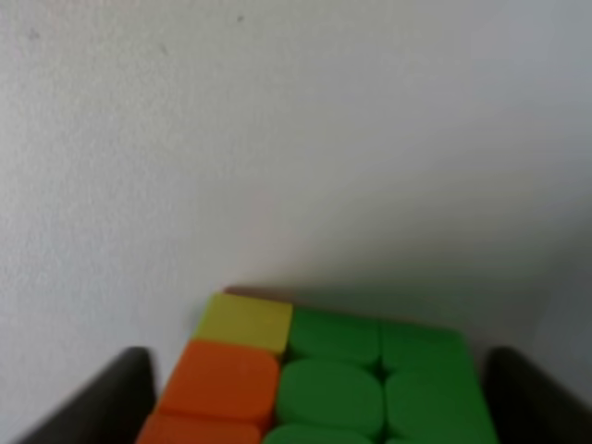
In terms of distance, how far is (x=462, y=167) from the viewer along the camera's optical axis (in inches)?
4.64

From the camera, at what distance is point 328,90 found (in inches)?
4.43

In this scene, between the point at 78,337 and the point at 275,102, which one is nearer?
the point at 275,102

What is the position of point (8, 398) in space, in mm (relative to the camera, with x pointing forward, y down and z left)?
(154, 47, 78)

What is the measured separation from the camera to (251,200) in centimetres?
12.4

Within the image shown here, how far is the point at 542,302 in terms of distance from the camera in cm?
13.1

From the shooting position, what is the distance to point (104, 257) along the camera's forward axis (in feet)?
0.44

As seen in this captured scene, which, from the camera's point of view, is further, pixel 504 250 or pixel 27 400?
pixel 27 400

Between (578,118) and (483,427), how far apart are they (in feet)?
0.20

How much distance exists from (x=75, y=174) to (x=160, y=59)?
0.107 ft

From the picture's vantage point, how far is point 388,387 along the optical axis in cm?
10.7

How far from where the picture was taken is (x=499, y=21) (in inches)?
4.19

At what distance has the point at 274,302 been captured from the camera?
13.0 centimetres

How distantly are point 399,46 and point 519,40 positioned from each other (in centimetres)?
2.2

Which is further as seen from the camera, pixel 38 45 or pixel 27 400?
pixel 27 400

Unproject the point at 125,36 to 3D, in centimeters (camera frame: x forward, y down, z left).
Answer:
(11.1, -3.7, 3.4)

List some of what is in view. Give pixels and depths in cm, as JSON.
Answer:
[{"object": "cube", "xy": [325, 379], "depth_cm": 10.6}]
